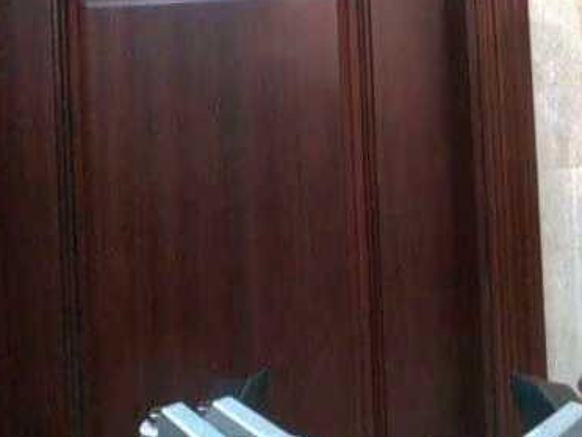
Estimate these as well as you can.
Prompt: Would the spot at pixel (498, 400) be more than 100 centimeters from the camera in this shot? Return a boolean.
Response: false

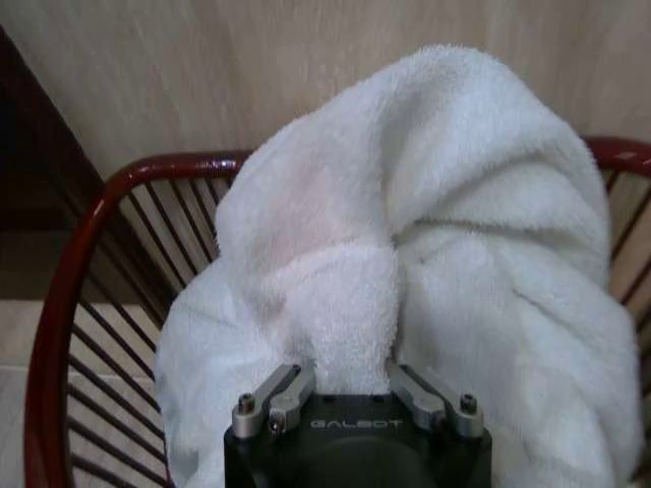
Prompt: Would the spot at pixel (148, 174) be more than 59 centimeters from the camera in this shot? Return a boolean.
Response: false

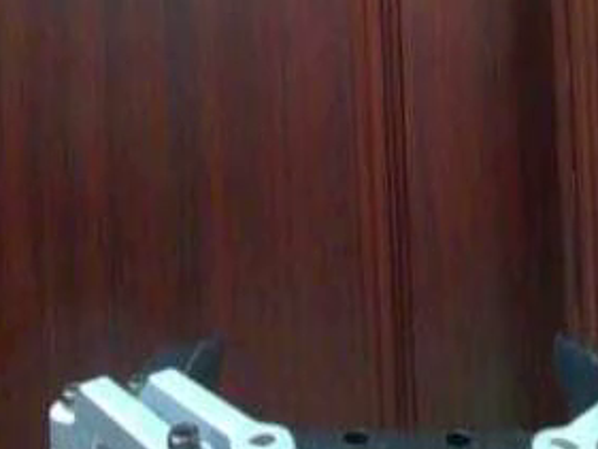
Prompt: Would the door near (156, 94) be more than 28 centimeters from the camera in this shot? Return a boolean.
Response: true

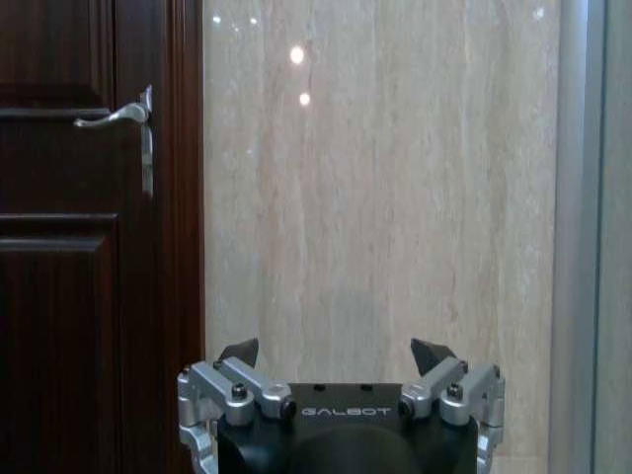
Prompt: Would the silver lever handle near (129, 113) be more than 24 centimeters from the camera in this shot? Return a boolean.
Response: true

